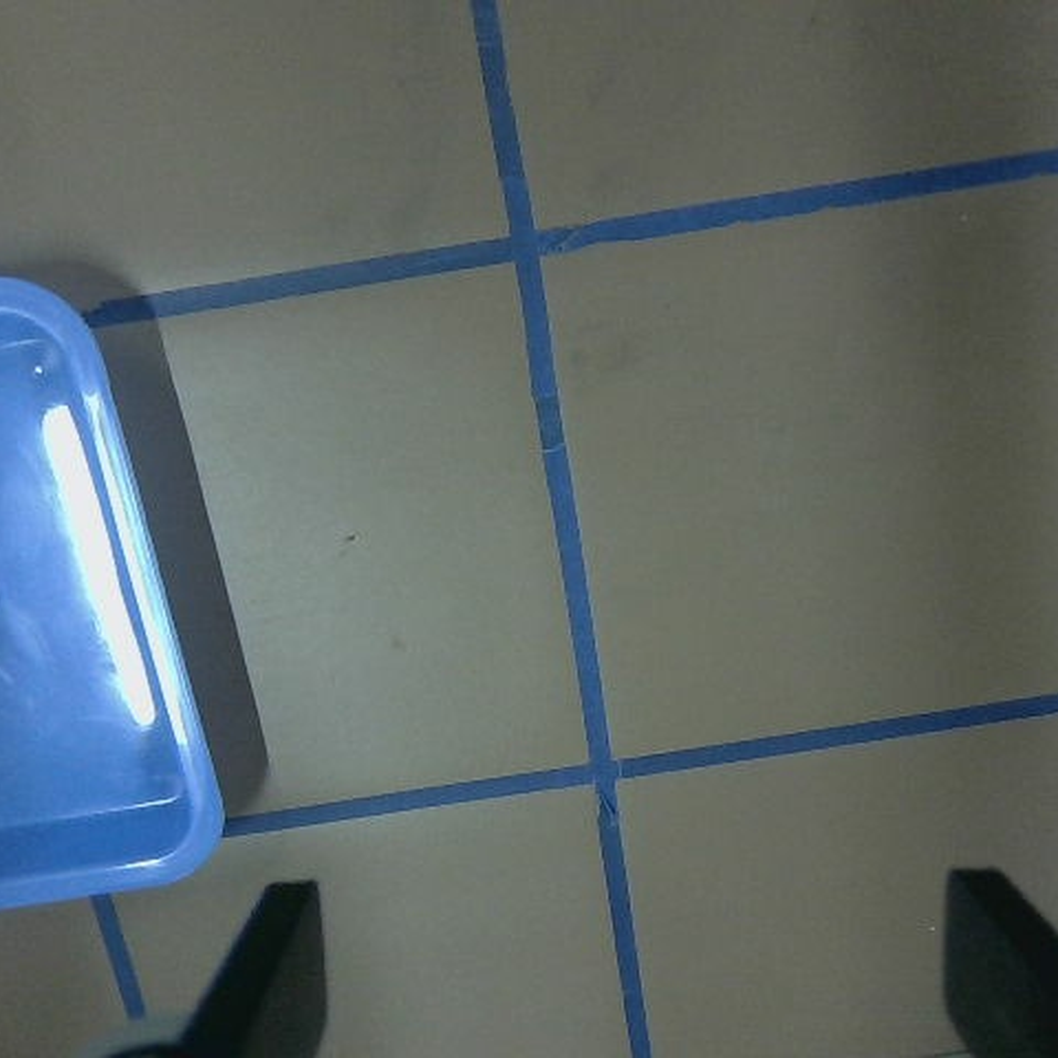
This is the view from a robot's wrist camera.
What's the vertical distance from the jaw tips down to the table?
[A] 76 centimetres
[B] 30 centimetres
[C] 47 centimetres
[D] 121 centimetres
B
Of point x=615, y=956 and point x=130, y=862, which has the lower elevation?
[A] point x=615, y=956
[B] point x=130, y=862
A
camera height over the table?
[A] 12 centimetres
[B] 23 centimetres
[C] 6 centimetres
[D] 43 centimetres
D
